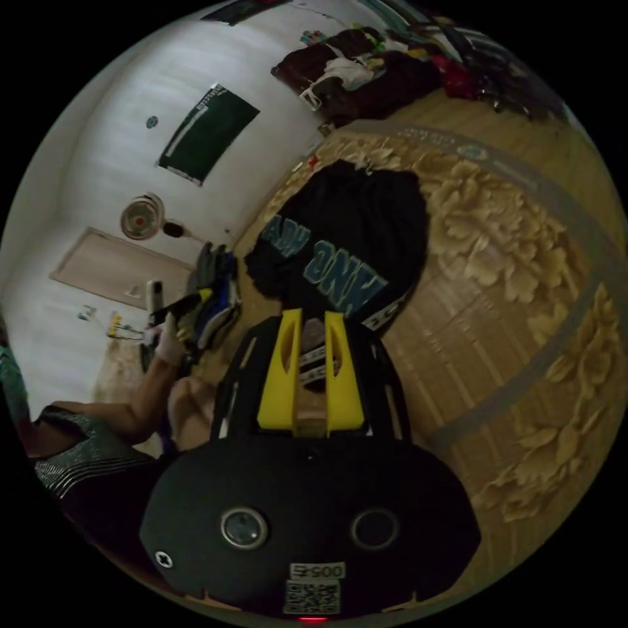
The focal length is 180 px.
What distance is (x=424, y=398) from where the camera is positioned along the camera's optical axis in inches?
9.59

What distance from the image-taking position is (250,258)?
0.700 meters

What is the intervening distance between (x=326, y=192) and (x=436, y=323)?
44.6 centimetres

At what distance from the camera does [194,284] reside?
2.407 ft

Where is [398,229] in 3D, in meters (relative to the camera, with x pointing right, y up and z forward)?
(0.162, 0.175, 0.312)

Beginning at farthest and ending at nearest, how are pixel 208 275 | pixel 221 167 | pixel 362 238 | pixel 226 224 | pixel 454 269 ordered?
pixel 226 224, pixel 221 167, pixel 208 275, pixel 362 238, pixel 454 269

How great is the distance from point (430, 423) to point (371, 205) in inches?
17.68

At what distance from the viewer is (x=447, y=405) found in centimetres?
21.7

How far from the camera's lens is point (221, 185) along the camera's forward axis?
1.985 m

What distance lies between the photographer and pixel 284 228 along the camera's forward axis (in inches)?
23.15

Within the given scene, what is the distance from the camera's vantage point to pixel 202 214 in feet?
7.233

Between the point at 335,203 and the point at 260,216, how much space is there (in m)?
0.557

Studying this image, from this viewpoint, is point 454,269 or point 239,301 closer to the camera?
point 454,269

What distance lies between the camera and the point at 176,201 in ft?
6.108

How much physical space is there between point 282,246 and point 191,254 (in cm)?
291.9

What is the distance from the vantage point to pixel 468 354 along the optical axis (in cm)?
21.5

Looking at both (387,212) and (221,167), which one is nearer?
(387,212)

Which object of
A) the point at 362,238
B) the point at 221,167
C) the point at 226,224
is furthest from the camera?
the point at 226,224

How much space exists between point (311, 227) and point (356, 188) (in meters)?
0.165

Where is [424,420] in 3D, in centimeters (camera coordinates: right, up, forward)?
(17.4, -16.0, 23.3)

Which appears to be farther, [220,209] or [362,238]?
[220,209]

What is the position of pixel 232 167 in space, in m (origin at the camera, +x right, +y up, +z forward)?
(-1.119, 2.058, 1.830)

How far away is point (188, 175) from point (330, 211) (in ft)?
8.887
